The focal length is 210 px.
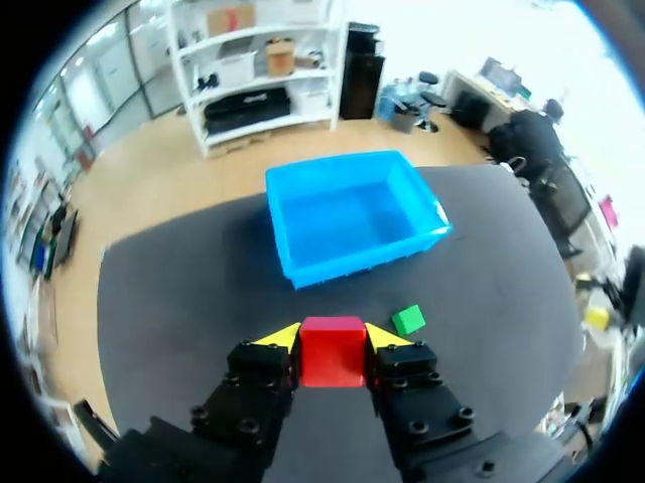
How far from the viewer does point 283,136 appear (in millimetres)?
1572

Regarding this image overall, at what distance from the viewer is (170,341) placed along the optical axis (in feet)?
0.711

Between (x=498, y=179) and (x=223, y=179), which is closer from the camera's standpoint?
(x=498, y=179)

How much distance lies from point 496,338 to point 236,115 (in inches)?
73.34

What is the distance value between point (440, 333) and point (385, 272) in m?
0.127

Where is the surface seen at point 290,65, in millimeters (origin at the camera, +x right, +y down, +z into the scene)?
(-273, -1195, 1004)

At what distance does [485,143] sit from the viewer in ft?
6.589

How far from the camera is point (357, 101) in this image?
62.24 inches

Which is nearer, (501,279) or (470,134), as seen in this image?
(501,279)

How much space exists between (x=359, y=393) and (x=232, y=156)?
5.653 feet

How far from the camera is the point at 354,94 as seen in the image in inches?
59.25

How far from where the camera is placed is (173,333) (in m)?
0.224

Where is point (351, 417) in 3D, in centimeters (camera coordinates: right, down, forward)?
(2.4, 21.6, 20.3)

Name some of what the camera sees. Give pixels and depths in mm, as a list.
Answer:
- red cube (333, 351): 97 mm
- rectangular blue plastic box (349, 265): 247 mm

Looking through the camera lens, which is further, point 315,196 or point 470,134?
point 470,134

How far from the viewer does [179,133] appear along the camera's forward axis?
1604 millimetres

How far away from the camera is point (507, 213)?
0.390m

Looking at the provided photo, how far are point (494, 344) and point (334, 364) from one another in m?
0.329
